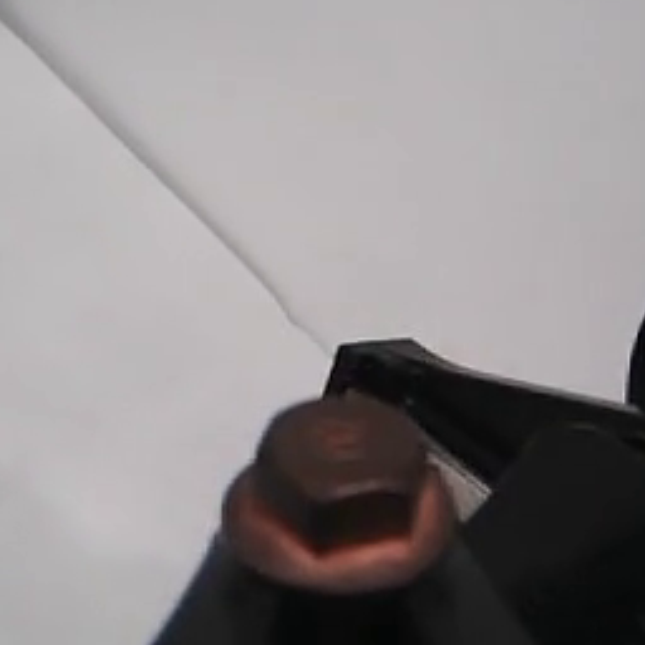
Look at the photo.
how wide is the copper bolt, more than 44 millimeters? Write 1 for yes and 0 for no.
0
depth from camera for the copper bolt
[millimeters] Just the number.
97
